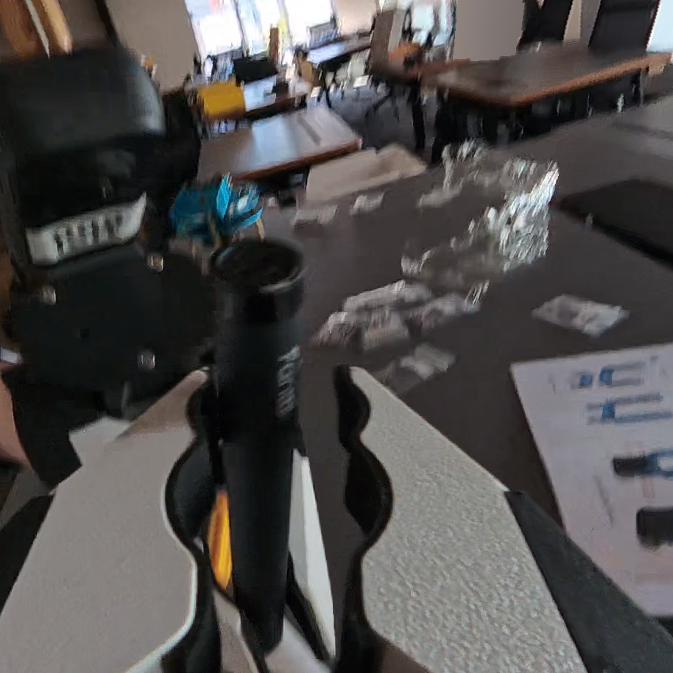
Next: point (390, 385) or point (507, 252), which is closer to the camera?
Point (390, 385) sits closer.
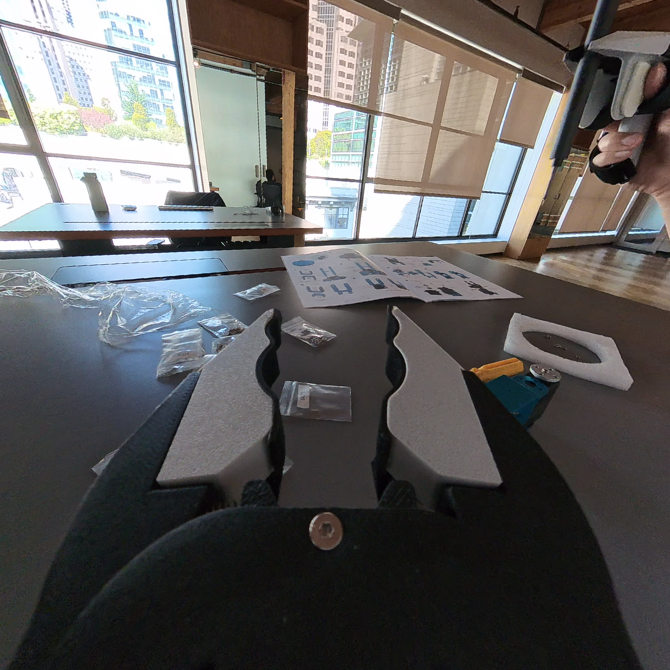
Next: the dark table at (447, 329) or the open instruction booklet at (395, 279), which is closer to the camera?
The dark table sits closer.
